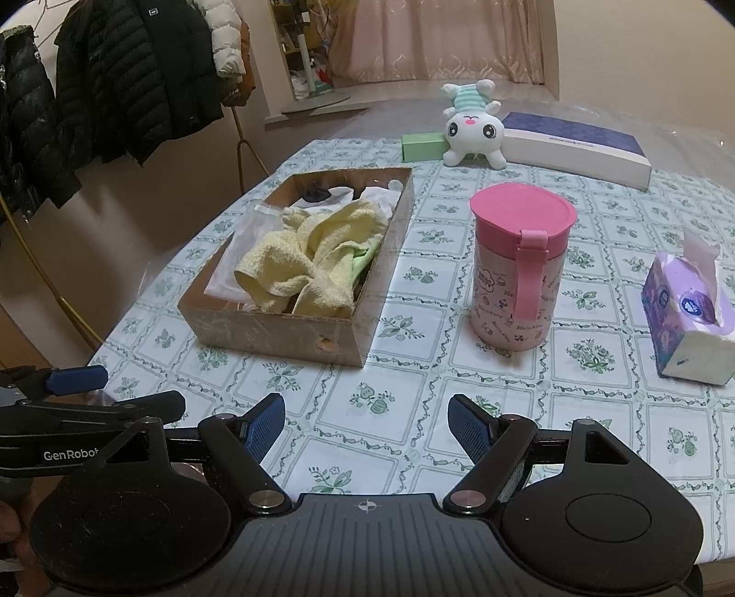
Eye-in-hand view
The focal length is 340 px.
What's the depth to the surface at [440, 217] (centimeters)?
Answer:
The surface at [440, 217] sits 50.4 centimeters from the camera.
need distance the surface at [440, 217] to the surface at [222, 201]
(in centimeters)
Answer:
The real-world distance between the surface at [440, 217] and the surface at [222, 201] is approximately 154.9 centimeters.
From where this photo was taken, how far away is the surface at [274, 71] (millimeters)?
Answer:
The range from the camera to the surface at [274, 71] is 1533 millimeters.
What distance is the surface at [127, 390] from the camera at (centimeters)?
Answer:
In this image, the depth of the surface at [127, 390] is roughly 35.7 centimeters.
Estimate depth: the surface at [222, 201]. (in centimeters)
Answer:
The surface at [222, 201] is at a depth of 167.2 centimeters.
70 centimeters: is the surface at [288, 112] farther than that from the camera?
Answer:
yes
